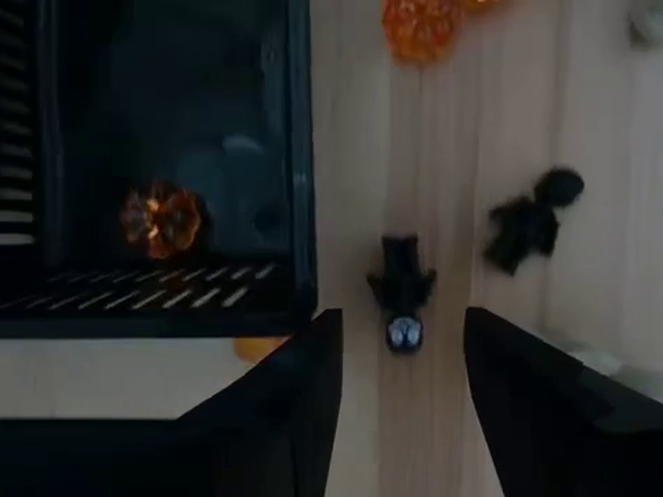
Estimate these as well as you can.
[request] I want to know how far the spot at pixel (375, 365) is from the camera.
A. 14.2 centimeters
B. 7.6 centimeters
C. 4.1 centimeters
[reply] A. 14.2 centimeters
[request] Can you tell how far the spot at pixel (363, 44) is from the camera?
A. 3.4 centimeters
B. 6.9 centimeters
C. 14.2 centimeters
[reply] C. 14.2 centimeters
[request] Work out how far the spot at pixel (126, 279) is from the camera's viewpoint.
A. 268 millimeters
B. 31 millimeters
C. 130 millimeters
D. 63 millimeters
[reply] C. 130 millimeters
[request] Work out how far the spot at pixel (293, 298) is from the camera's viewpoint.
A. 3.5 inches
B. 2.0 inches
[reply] A. 3.5 inches
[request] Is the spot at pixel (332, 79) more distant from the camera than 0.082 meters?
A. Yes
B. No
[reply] A. Yes
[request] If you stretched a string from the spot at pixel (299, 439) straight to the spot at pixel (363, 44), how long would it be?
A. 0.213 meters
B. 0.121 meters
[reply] B. 0.121 meters
